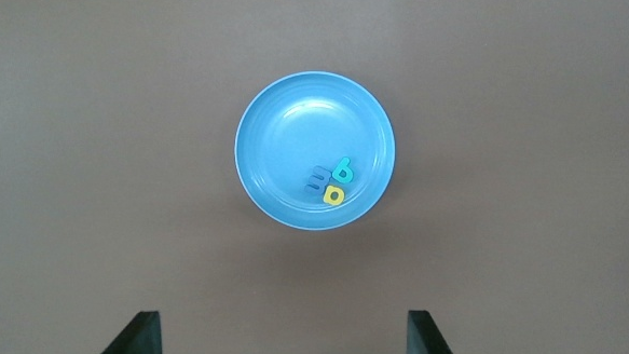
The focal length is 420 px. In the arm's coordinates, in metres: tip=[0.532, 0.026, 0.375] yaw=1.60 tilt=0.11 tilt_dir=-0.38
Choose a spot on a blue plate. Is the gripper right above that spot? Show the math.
Blue plate: pixel (314, 146)
Going straight down, the gripper lands at: (316, 155)
Error right in the picture ~ -0.003 m
Error up in the picture ~ 0.012 m
Picture right, in the arm's axes = (cos(yaw), sin(yaw)) = (cos(1.60), sin(1.60)) = (-0.029, 1.000)
Picture up, in the arm's axes = (-sin(yaw), cos(yaw)) = (-1.000, -0.029)
Move = error right * picture right + error up * picture up = -0.003 * (-0.029, 1.000) + 0.012 * (-1.000, -0.029) = (-0.012, -0.003) m
Target = tip + move = (0.532, 0.026) + (-0.012, -0.003) = (0.520, 0.023) m
Distance to move = sqrt((-0.012)**2 + (-0.003)**2) = 0.012 m
Lined up (within 0.02 m)? 0.012 < 0.02, so yes
